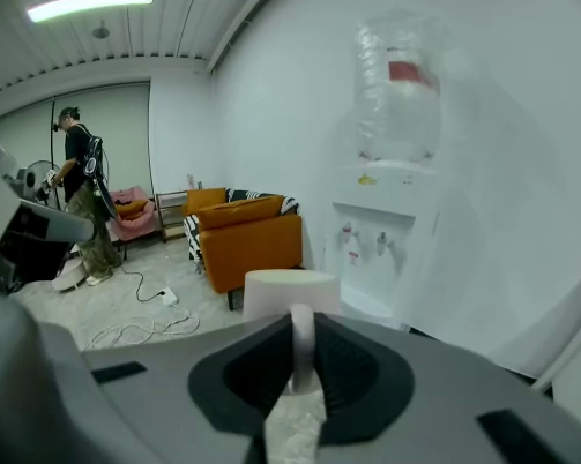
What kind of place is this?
It is an indoor room with white walls and a pale, marbled-looking floor.

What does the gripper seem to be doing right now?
Holding a white cup

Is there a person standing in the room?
Yes, on the left.

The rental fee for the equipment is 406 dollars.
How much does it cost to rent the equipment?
406 dollars

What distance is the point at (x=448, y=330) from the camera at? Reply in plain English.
I'd say 55.4 cm.

